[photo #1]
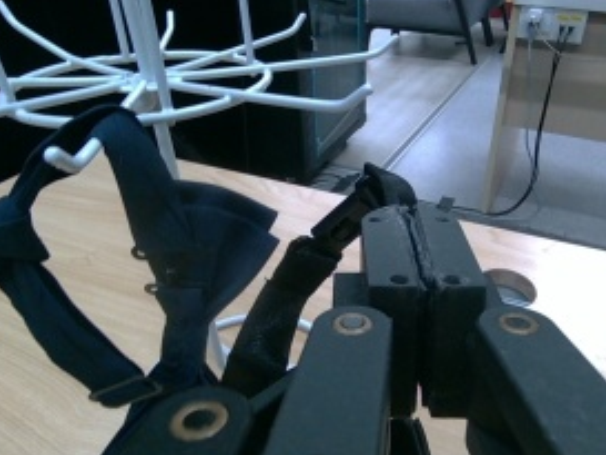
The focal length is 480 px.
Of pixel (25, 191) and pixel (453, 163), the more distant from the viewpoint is pixel (453, 163).
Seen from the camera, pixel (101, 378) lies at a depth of 16.3 cm.
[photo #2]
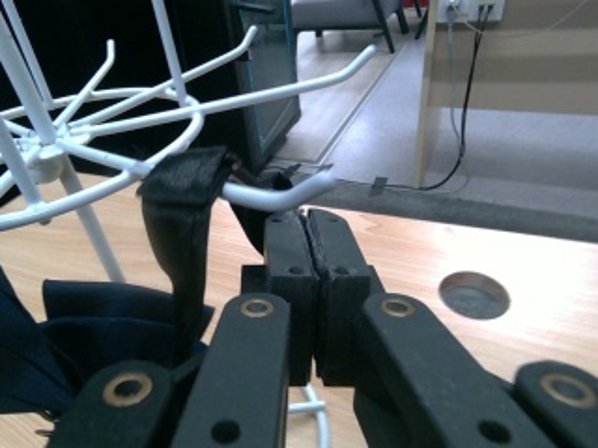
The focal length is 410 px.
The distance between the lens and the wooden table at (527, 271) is 33.4 cm.
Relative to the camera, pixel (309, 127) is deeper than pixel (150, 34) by 87.8 cm.
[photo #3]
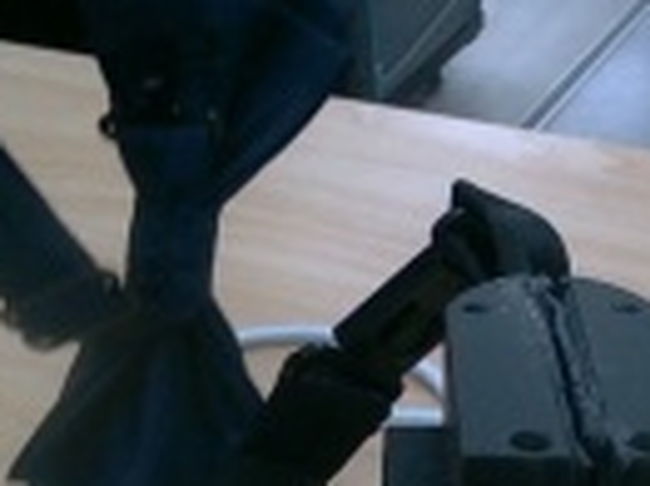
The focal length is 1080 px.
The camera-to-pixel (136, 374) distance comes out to 20.7 cm.
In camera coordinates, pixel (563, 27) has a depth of 235.8 cm.
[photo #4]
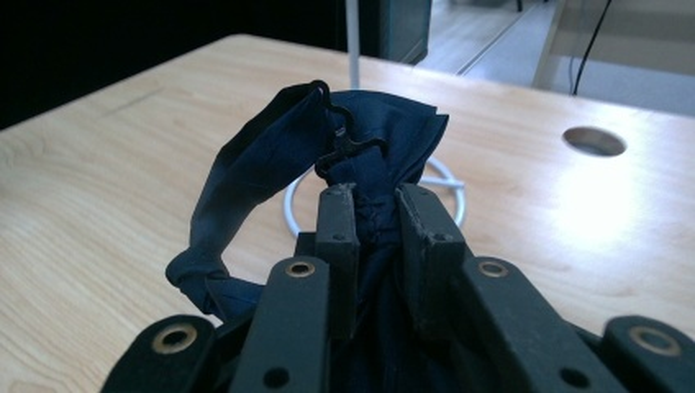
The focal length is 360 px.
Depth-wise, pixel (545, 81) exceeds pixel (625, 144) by 106.3 cm.
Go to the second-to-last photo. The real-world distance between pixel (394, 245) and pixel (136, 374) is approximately 24.1 cm.
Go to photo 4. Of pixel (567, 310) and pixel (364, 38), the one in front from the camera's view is pixel (567, 310).
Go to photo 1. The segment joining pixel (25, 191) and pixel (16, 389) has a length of 25.5 cm.
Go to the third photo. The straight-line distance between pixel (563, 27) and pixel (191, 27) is 227.3 cm.
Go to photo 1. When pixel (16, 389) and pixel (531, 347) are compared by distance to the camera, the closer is pixel (531, 347).
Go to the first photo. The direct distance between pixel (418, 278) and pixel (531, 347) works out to 2.4 cm.
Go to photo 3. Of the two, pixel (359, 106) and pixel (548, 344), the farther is pixel (359, 106).
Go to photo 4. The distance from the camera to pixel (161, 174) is 31.9 cm.
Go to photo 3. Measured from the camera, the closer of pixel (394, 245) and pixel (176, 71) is pixel (176, 71).
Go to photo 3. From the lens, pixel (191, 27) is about 19.5 cm away.
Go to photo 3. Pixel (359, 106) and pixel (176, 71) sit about 35.9 cm from each other.
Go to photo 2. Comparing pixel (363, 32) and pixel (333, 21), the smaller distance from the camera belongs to pixel (333, 21).
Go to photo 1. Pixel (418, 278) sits 8.2 cm from the camera.
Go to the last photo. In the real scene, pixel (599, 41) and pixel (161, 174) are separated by 140.6 cm, point to point.
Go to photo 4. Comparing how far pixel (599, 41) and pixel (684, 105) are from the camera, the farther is pixel (684, 105).
